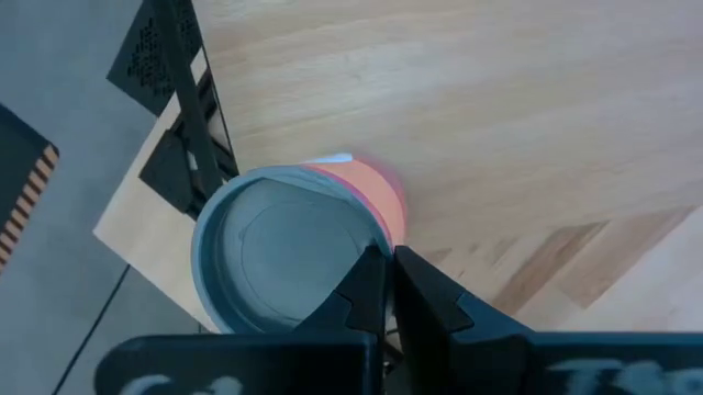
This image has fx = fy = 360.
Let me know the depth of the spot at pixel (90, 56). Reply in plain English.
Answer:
I'd say 130 cm.
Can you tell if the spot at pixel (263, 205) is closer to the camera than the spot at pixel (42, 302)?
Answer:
Yep.
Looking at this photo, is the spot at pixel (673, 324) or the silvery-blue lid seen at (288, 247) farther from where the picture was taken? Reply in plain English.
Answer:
Farther: the spot at pixel (673, 324)
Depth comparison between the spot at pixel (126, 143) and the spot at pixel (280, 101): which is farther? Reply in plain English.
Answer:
The spot at pixel (126, 143) is more distant.
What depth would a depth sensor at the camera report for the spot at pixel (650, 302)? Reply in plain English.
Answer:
It's roughly 32 cm from the lens.
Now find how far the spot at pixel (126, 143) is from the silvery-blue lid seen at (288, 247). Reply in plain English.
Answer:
Close to 148 cm.
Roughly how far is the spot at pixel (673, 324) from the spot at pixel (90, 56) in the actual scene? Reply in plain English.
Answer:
172 cm
